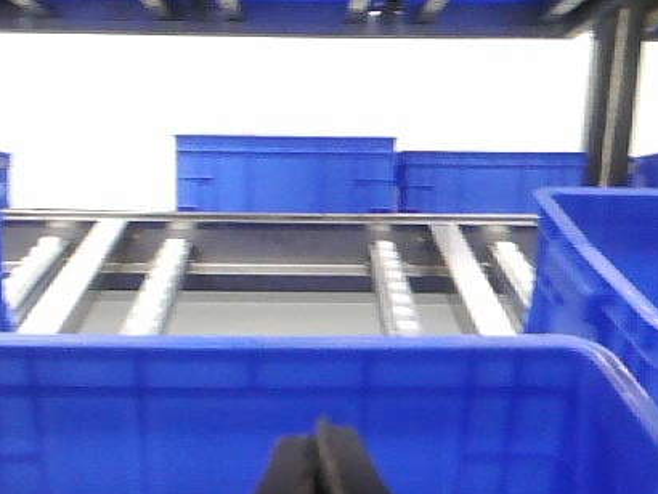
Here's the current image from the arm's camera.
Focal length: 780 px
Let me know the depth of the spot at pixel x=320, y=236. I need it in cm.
approx. 101.4 cm

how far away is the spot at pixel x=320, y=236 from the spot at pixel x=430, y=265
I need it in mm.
approx. 147 mm

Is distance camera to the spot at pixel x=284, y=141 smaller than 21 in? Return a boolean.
false

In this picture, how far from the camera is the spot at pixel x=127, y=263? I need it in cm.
approx. 99.7 cm

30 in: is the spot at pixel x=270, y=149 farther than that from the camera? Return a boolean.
true

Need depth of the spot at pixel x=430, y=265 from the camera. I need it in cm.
approx. 98.1 cm

